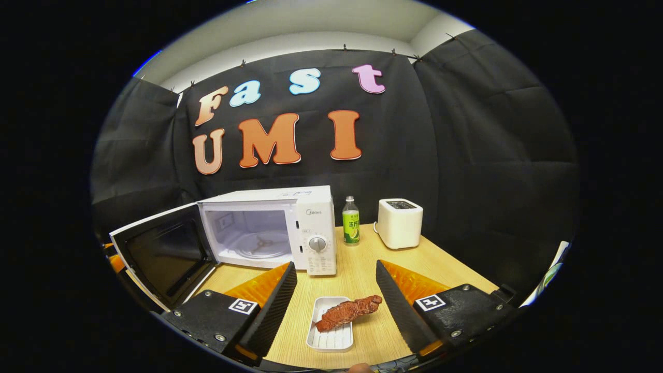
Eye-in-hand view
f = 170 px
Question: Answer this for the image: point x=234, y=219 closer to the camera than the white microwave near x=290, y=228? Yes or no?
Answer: No

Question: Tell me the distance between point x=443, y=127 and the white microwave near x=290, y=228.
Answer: The straight-line distance between point x=443, y=127 and the white microwave near x=290, y=228 is 95.6 cm.

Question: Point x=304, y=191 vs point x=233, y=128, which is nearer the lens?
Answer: Depth-wise, of point x=304, y=191 and point x=233, y=128, the nearer is point x=304, y=191.

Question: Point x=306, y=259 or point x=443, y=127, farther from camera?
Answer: Between point x=443, y=127 and point x=306, y=259, the one that lies farther from the camera is point x=443, y=127.

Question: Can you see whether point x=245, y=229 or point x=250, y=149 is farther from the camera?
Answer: Of point x=245, y=229 and point x=250, y=149, the one farther from the camera is point x=250, y=149.

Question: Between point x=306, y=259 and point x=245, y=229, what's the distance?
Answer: Measured point to point, point x=306, y=259 and point x=245, y=229 are 40.7 cm apart.

